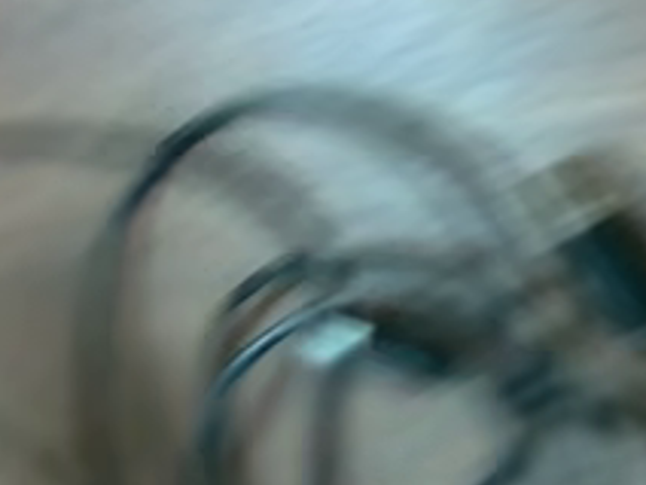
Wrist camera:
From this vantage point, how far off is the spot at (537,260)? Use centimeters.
17.1 centimeters
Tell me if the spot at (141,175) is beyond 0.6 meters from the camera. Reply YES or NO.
NO
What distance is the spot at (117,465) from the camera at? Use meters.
0.268 meters
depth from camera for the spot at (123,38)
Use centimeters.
23.5 centimeters
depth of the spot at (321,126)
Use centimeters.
19.9 centimeters
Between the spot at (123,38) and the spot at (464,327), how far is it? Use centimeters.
10.6 centimeters
